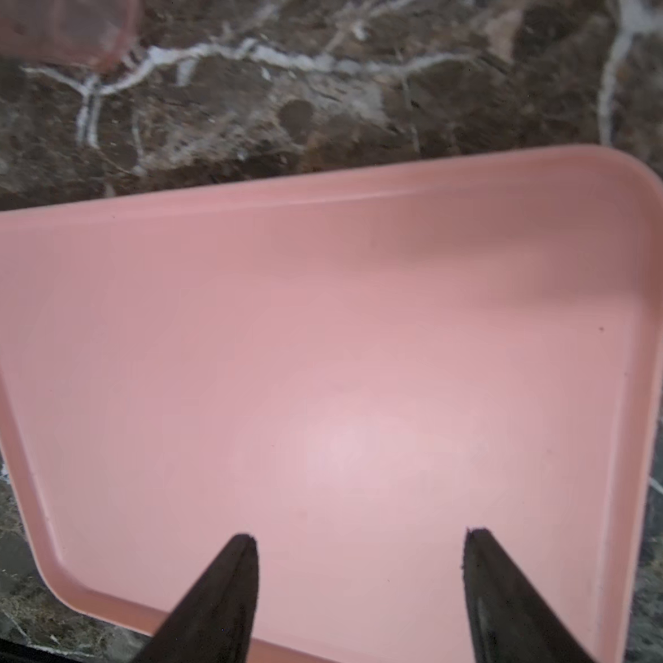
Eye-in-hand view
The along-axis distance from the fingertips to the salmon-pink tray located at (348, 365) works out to 95 mm.
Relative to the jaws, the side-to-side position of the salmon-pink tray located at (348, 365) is 4 mm left.
